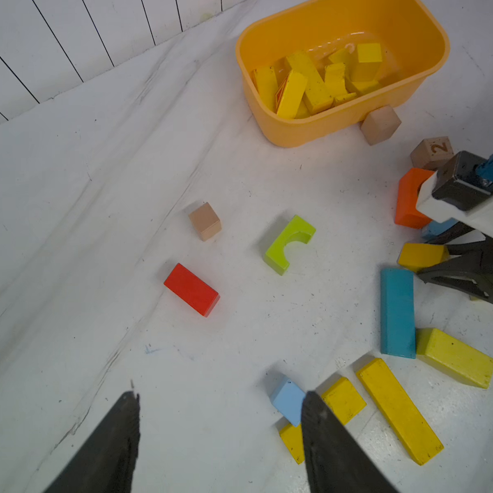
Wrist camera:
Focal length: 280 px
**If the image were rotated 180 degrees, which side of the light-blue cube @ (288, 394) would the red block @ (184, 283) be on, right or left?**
right

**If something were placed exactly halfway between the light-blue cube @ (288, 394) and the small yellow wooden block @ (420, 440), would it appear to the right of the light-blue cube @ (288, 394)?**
yes

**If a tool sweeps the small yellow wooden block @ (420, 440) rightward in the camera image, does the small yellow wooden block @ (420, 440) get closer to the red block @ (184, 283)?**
no

